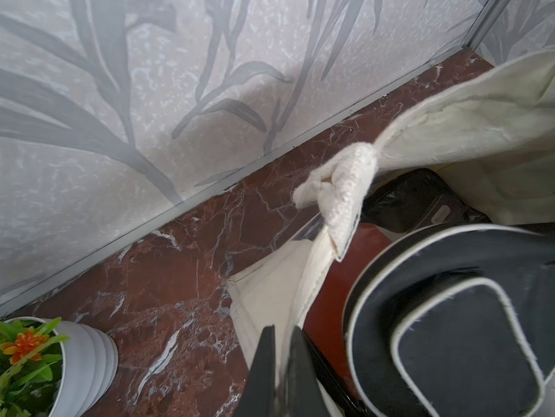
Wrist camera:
Looking through the camera, point (163, 289) is about 0.389 m away.
Comparing point (540, 349) and point (137, 389), the more distant object is point (137, 389).
The distance between the lens and point (364, 100) is 0.526 m.
The z-distance from the camera to point (58, 383) is 0.265 m.
